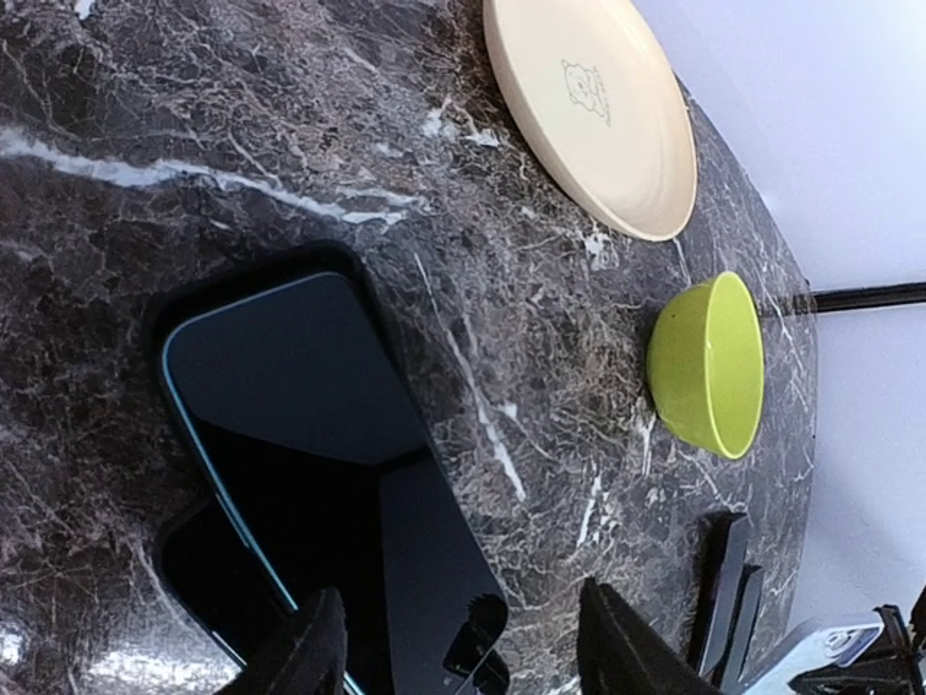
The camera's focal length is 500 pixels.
**If the gripper shifted slightly left, as seen from its camera, would its distance to the black phone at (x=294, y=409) become larger or smaller?**
smaller

**Suppose the picture is rotated 270 degrees counterclockwise. Is the black phone then in the top or bottom half?**
top

